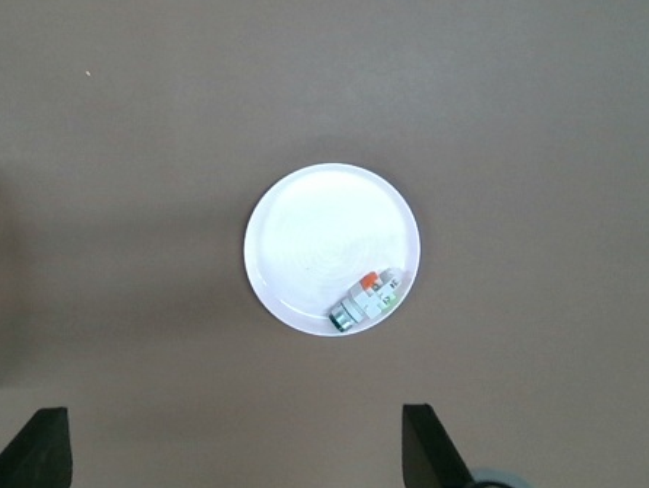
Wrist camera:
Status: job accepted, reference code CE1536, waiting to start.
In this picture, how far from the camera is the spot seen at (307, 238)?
24.0 in
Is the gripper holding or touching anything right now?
No, nothing.
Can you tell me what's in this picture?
A round white dish holding a small white device with orange and green parts and a metallic end sits on a plain brownish-grey surface, with two dark gripper fingers at the bottom edge.
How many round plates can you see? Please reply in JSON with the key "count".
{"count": 1}
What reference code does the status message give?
CE1536
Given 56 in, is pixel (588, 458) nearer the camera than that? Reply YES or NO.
YES
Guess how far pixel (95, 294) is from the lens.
23.8 in
